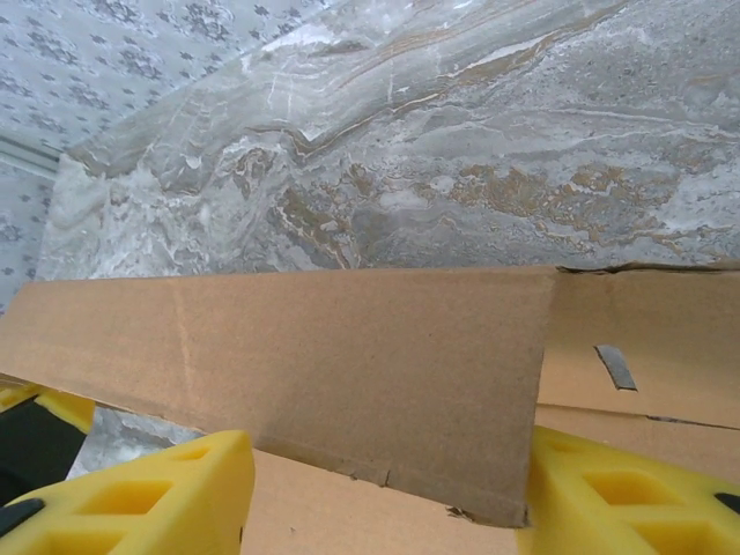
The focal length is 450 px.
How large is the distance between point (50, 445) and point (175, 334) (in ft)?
0.546

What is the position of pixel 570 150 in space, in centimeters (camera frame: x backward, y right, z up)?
(-25.5, 11.3, 7.2)

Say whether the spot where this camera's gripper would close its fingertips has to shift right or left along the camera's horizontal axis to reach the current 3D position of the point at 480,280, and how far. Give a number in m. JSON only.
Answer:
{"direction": "right", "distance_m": 0.021}

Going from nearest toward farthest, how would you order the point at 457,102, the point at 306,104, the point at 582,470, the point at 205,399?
1. the point at 582,470
2. the point at 205,399
3. the point at 457,102
4. the point at 306,104

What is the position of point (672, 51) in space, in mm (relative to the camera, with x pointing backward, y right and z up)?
(-237, 160, 120)

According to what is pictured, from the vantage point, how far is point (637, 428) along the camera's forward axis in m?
0.202

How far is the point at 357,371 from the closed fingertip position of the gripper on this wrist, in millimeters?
16

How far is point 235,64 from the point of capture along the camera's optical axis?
463 millimetres

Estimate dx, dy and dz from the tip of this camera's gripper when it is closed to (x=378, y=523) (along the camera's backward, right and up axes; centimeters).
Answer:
(-16.3, 0.3, -10.4)

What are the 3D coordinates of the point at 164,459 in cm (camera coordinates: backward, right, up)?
(-7.7, -3.6, -3.1)

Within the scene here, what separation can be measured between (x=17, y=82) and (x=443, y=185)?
0.565 meters

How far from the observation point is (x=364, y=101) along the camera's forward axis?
35.2 cm

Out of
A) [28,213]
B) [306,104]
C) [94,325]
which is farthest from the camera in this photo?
[28,213]

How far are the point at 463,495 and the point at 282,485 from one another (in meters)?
0.258

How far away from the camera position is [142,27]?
1.489ft

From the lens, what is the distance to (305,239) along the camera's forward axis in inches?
13.90

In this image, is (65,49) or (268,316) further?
(65,49)

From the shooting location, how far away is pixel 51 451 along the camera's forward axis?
237 millimetres

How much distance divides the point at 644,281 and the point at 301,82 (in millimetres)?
319

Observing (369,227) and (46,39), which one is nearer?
(369,227)

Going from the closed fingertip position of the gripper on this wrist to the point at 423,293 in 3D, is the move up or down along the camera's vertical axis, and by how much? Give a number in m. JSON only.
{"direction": "up", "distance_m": 0.032}

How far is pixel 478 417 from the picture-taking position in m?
0.078

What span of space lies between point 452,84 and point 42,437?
323 mm

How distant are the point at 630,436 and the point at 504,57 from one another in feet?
0.772

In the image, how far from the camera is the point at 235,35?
18.23 inches

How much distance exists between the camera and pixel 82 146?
2.065 ft

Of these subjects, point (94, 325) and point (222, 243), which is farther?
point (222, 243)
